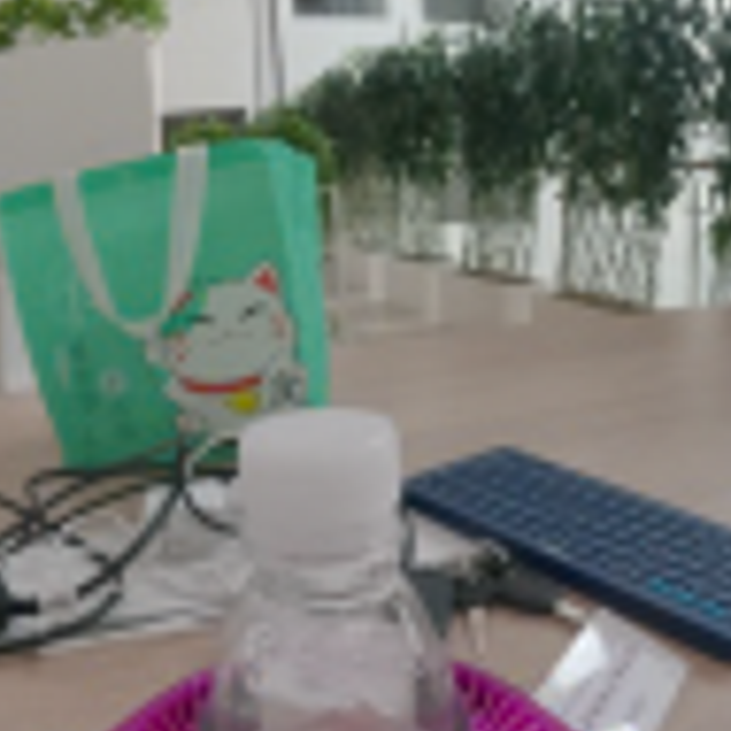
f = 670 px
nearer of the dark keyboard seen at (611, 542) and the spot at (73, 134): the dark keyboard seen at (611, 542)
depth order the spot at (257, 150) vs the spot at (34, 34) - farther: the spot at (34, 34)
